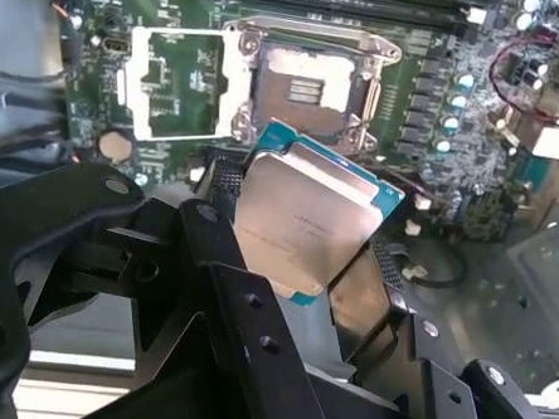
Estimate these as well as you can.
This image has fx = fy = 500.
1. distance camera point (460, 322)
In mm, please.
287 millimetres from the camera.
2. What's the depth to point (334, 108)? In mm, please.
Roughly 305 millimetres.
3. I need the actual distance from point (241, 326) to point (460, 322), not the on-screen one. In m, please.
0.242 metres or so.
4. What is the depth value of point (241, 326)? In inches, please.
3.1 inches.
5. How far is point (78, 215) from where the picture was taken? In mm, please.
88 millimetres.
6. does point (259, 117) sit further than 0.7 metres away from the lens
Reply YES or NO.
NO
